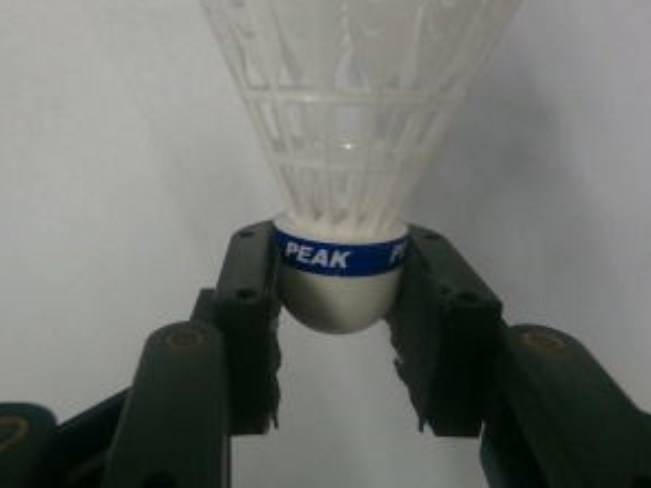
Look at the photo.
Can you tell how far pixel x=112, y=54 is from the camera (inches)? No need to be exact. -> 7 in
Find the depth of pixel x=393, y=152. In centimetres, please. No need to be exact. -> 7 cm
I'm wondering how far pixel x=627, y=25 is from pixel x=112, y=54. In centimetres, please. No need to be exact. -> 18 cm
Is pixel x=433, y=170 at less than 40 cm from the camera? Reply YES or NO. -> YES
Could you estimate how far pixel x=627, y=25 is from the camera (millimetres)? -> 175 mm
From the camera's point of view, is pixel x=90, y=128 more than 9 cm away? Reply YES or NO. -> YES
